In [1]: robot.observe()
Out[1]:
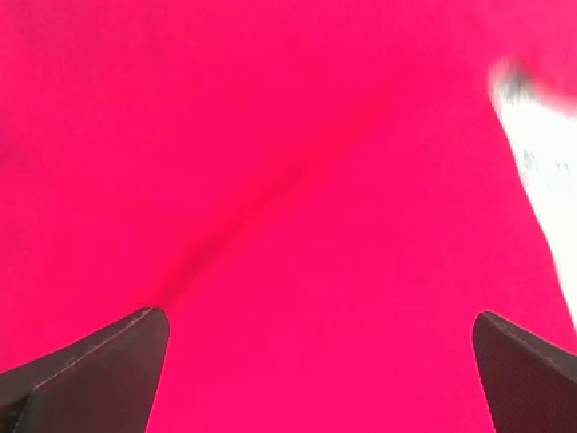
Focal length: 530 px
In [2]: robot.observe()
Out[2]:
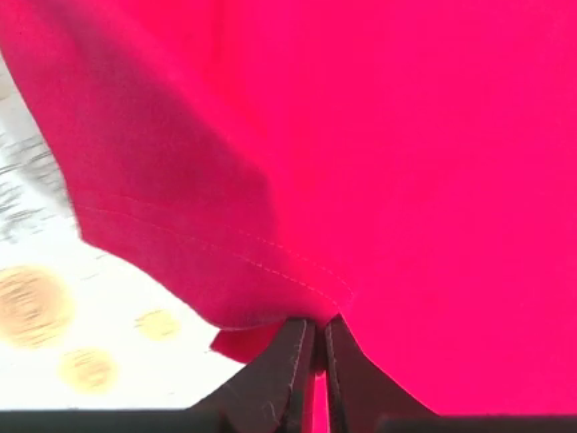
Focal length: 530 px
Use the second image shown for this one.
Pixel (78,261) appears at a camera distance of 9.0 inches.
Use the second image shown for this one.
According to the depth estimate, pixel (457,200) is 10.6 inches from the camera.
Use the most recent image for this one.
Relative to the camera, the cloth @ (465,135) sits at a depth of 10.2 inches.
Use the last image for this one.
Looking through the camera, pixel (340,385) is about 3.5 inches away.
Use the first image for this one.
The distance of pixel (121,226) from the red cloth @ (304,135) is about 4.3 inches.
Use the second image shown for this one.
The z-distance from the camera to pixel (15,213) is 8.6 inches.
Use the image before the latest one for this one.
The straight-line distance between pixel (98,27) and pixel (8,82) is 1.9 inches.
